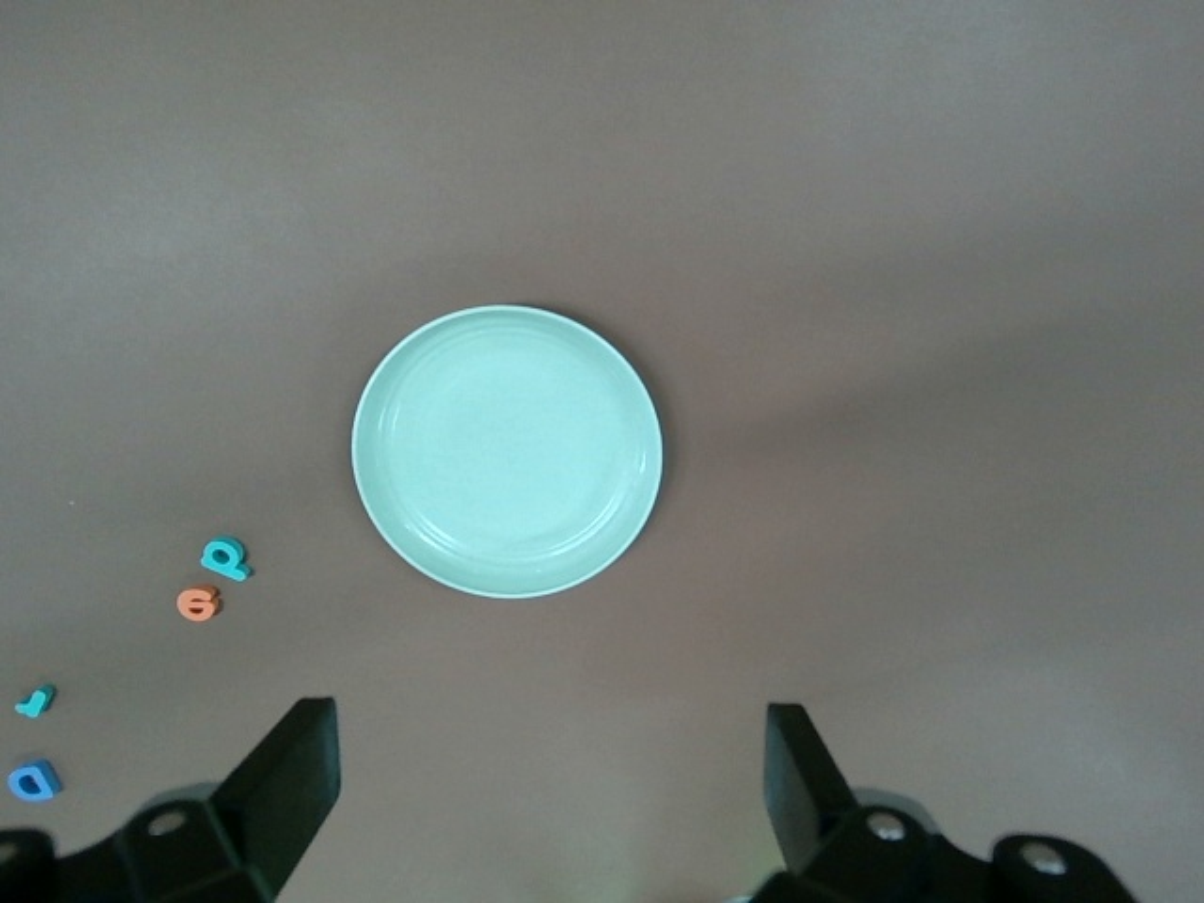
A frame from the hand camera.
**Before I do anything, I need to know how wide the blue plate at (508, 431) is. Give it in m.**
around 0.197 m

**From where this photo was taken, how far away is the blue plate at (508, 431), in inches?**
around 19.0 in

